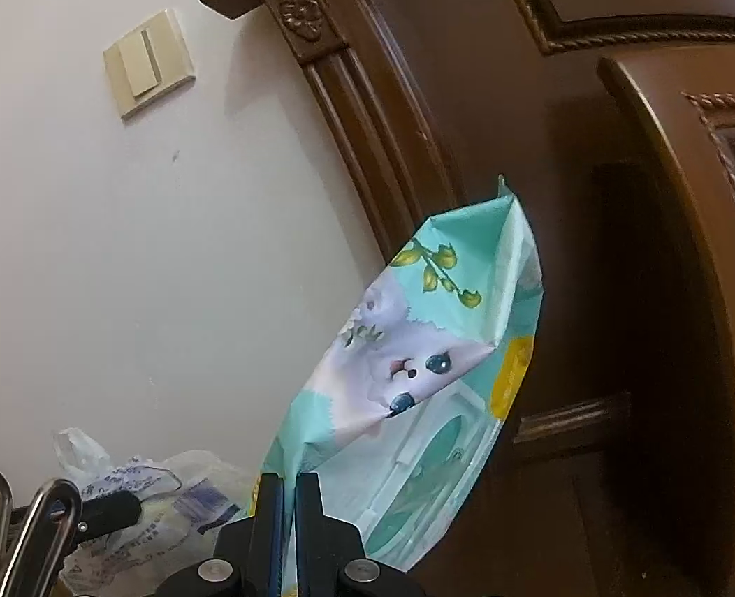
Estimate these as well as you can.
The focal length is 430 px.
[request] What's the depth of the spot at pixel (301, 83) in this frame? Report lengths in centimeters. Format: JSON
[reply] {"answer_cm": 29.3}
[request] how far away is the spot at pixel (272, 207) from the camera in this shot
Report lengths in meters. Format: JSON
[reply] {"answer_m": 0.329}
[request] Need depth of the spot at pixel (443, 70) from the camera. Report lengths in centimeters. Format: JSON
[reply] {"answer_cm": 24.8}
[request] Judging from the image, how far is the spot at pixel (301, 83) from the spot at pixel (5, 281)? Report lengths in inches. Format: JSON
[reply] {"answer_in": 17.2}
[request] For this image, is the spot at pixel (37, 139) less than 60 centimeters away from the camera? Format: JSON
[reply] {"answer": true}
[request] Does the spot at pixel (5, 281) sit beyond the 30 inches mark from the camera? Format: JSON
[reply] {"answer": false}
